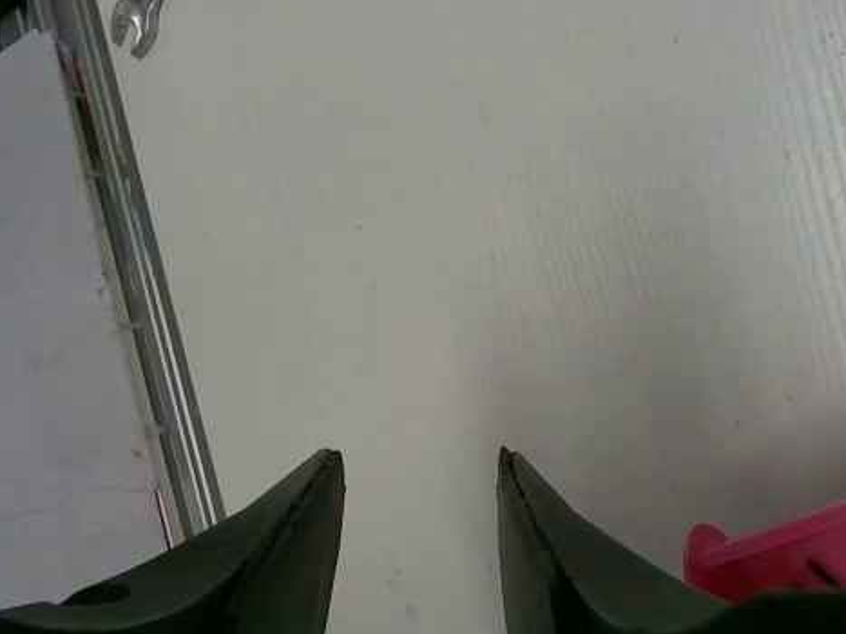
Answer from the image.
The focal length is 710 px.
How far apart are the jaw tips and the wrench at x=136, y=13? In m, please. Digits only. 0.368
